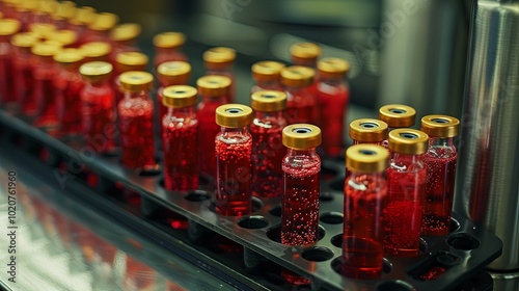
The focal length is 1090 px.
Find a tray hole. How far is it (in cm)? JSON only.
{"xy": [277, 233], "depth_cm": 32.8}
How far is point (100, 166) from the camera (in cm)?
37.0
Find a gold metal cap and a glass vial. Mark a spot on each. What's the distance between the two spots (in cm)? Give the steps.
Gold metal cap: pixel (440, 126), depth: about 31.4 cm
Glass vial: pixel (300, 190), depth: about 31.5 cm
Gap in the image plane: about 4.4 cm
Depth gap = 31.5 - 31.4 = 0.1 cm
Distance = sqrt(gap in the image plane^2 + depth gap^2) = sqrt(4.4^2 + 0.1^2) = 4.4 cm
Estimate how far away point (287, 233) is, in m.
0.319
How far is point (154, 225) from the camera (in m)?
0.350
